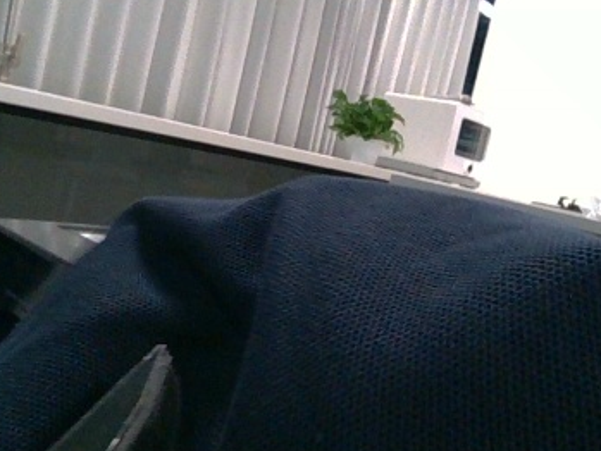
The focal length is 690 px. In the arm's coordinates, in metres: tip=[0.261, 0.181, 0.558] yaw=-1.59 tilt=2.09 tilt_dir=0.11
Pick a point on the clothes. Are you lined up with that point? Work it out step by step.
Clothes: at (443, 284)
Going straight down, the gripper lands at: (359, 358)
Error right in the picture ≈ 0.005 m
Error up in the picture ≈ -0.020 m, after correcting for the viewing angle (in raw pixels, the point is above the landing spot)
Picture right, in the arm's axes = (cos(yaw), sin(yaw)) = (cos(-1.59), sin(-1.59)) = (-0.019, -1.000)
Picture up, in the arm's axes = (-sin(yaw), cos(yaw)) = (1.000, -0.019)
Move = error right × picture right + error up × picture up = 0.005 × (-0.019, -1.000) + (-0.020) × (1.000, -0.019) = (-0.020, -0.005) m
New position = tip + move = (0.261, 0.181) + (-0.020, -0.005) = (0.241, 0.176) m
Distance to move = √((-0.020)² + (-0.005)²) = 0.021 m
Lined up (within 0.02 m)? 0.021 ≥ 0.02, so no
